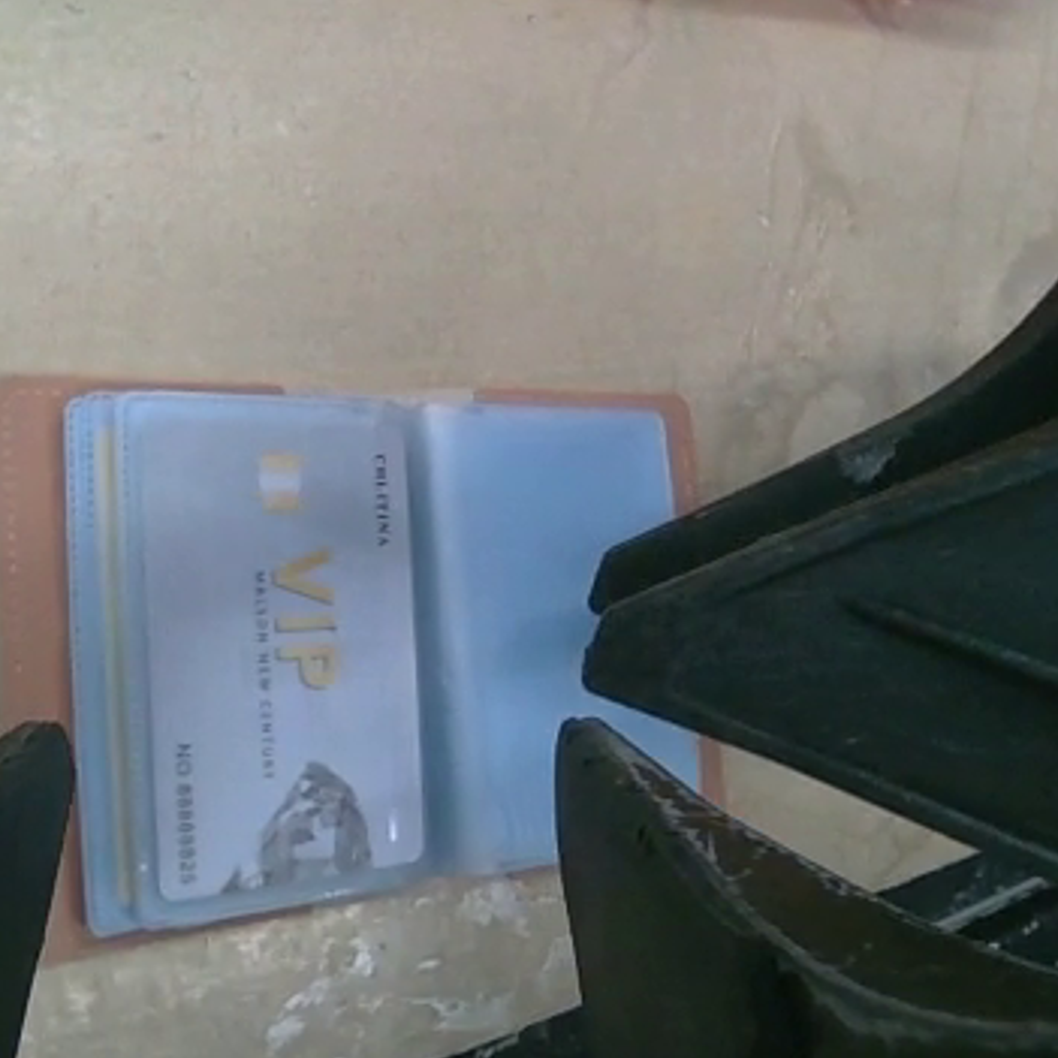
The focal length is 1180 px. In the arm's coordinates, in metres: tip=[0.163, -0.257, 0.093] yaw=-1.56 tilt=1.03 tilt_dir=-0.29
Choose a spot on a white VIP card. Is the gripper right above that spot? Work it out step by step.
White VIP card: pixel (269, 538)
Spot straight below the gripper: (155, 733)
Error right in the image ≈ 0.020 m
Error up in the image ≈ 0.037 m
Image right, in the arm's axes = (cos(yaw), sin(yaw)) = (cos(-1.56), sin(-1.56)) = (0.011, -1.000)
Image up, in the arm's axes = (-sin(yaw), cos(yaw)) = (1.000, 0.011)
Move = error right × image right + error up × image up = 0.020 × (0.011, -1.000) + 0.037 × (1.000, 0.011) = (0.037, -0.020) m
Target = tip + move = (0.163, -0.257) + (0.037, -0.020) = (0.200, -0.277) m
Distance to move = √(0.037² + (-0.020)²) = 0.042 m
Lined up (within 0.02 m)? 0.042 ≥ 0.02, so no
